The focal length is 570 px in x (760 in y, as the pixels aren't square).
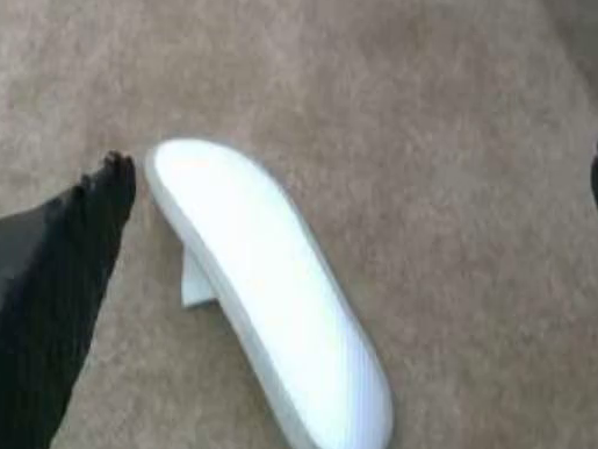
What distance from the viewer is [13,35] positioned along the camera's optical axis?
61.0 cm

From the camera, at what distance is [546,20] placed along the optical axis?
25.84 inches

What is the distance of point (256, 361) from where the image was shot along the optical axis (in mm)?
350

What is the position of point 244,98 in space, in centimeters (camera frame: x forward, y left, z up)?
(56.1, 5.3, 9.5)

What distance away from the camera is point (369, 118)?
21.54 inches

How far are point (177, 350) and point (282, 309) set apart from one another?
3.34 inches

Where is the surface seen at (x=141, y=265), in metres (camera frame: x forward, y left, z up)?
(0.444, 0.120, -0.023)

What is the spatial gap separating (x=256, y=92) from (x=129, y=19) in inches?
6.94

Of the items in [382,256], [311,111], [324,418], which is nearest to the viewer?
[324,418]

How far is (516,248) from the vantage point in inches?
18.11

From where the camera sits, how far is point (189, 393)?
0.385 meters

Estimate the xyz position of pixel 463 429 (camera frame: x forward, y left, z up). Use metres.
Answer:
(0.374, -0.108, -0.100)

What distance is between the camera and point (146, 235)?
0.460m

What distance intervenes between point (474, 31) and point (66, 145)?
1.447 feet

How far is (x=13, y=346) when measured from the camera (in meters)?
0.082

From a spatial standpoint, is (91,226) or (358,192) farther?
(358,192)

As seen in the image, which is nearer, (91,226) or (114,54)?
(91,226)

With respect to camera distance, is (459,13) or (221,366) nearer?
(221,366)

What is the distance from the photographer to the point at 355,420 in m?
0.345

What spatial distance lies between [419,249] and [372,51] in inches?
8.67

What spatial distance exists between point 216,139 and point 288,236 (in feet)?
0.484

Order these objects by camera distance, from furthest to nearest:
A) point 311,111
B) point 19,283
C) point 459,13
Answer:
point 459,13 > point 311,111 > point 19,283
